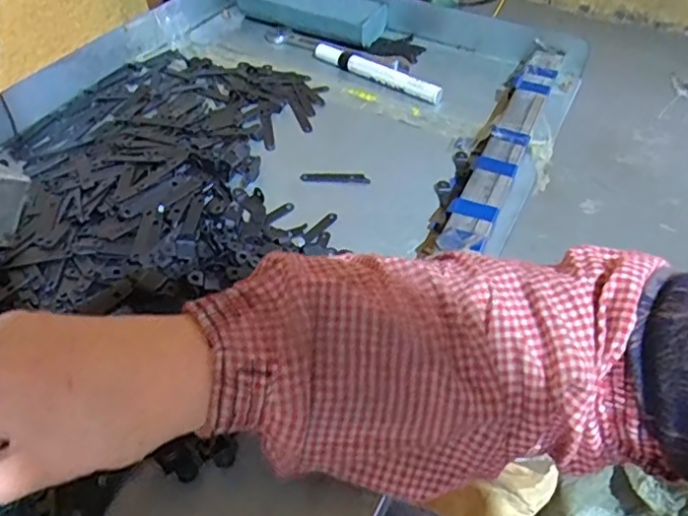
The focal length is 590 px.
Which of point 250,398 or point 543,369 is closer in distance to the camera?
point 250,398

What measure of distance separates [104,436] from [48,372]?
3.4 cm

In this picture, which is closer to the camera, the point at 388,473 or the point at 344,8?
the point at 388,473

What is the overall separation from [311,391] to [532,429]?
0.358ft

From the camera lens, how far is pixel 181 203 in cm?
42.0

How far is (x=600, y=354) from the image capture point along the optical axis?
28.9 cm

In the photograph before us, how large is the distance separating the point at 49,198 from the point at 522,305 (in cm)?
33.3

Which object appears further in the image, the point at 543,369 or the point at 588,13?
the point at 588,13

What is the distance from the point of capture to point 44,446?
8.88 inches

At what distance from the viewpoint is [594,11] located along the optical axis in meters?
2.331

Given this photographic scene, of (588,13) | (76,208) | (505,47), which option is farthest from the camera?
(588,13)

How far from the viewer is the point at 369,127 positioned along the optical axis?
0.517 metres

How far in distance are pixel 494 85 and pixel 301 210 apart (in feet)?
0.851

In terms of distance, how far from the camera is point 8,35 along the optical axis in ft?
3.977

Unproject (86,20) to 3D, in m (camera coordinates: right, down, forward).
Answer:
(-0.589, -0.544, 1.354)

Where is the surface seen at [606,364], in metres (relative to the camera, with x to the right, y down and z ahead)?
(0.128, 0.052, 0.289)

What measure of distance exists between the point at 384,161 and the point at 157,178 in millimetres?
179

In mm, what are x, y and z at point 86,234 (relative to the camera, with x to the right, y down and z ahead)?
(-171, -15, 392)

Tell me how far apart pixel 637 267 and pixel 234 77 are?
16.03 inches

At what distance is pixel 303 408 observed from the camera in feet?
0.823

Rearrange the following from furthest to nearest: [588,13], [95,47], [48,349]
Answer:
[588,13]
[95,47]
[48,349]

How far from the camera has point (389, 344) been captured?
265 millimetres

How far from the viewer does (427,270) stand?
300mm
